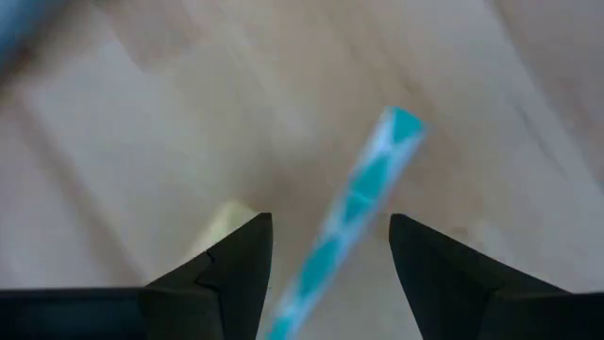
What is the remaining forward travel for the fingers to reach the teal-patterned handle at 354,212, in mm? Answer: The teal-patterned handle at 354,212 is 10 millimeters ahead.
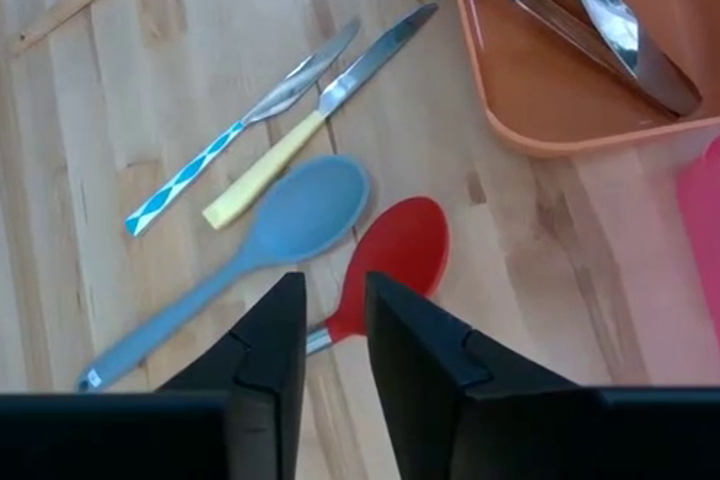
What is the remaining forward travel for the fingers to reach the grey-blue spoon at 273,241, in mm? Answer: The grey-blue spoon at 273,241 is 198 millimeters ahead.
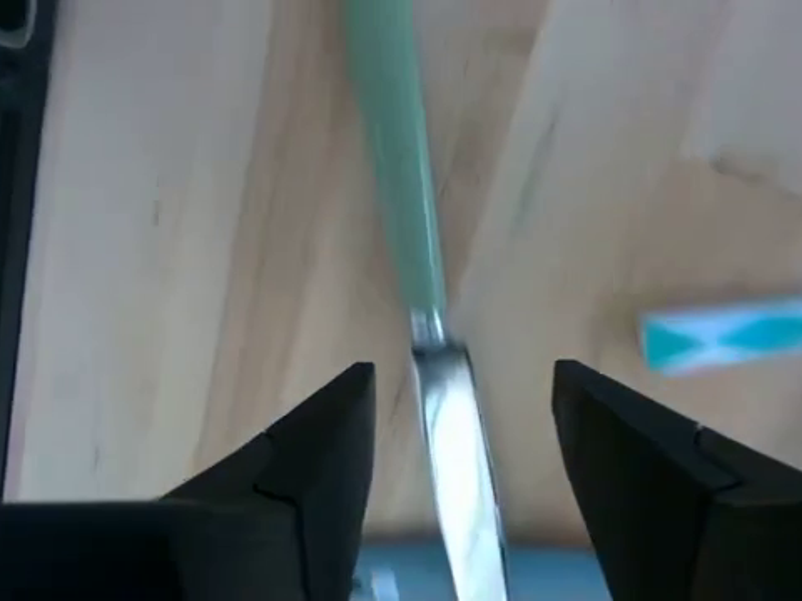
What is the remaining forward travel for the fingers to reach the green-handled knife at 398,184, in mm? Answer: The green-handled knife at 398,184 is 61 millimeters ahead.
